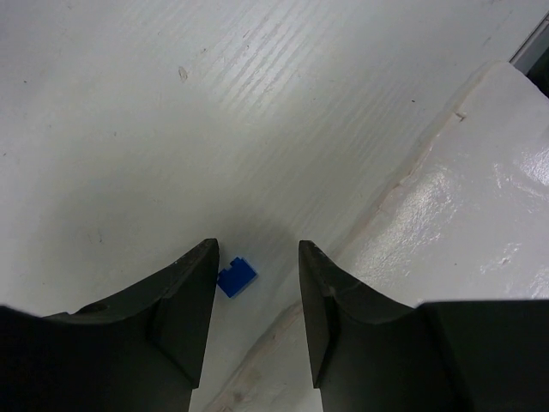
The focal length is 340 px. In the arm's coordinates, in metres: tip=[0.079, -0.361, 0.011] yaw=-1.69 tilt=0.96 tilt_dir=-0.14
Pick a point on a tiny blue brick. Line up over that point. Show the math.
Tiny blue brick: at (237, 276)
Going straight down, the gripper lands at: (263, 246)
Gap right in the image ≈ -0.012 m
Gap up in the image ≈ -0.012 m
Image right, in the arm's axes = (cos(yaw), sin(yaw)) = (cos(-1.69), sin(-1.69)) = (-0.119, -0.993)
Image up, in the arm's axes = (-sin(yaw), cos(yaw)) = (0.993, -0.119)
Move = gap right · image right + gap up · image up = -0.012 · (-0.119, -0.993) + (-0.012) · (0.993, -0.119) = (-0.010, 0.013) m
New position = tip + move = (0.079, -0.361) + (-0.010, 0.013) = (0.069, -0.348) m
Length of the move = √((-0.010)² + 0.013²) = 0.016 m
Lined up before the move (within 0.02 m)? 0.016 < 0.02, so yes
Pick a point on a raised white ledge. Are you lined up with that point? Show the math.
Raised white ledge: at (463, 189)
Going straight down, the gripper lands at: (263, 246)
Gap right in the image ≈ 0.096 m
Gap up in the image ≈ 0.027 m
Image right, in the arm's axes = (cos(yaw), sin(yaw)) = (cos(-1.69), sin(-1.69)) = (-0.119, -0.993)
Image up, in the arm's axes = (-sin(yaw), cos(yaw)) = (0.993, -0.119)
Move = gap right · image right + gap up · image up = 0.096 · (-0.119, -0.993) + 0.027 · (0.993, -0.119) = (0.015, -0.099) m
New position = tip + move = (0.079, -0.361) + (0.015, -0.099) = (0.094, -0.460) m
Length of the move = √(0.015² + (-0.099)²) = 0.100 m
Lined up (within 0.02 m)? 0.100 ≥ 0.02, so no
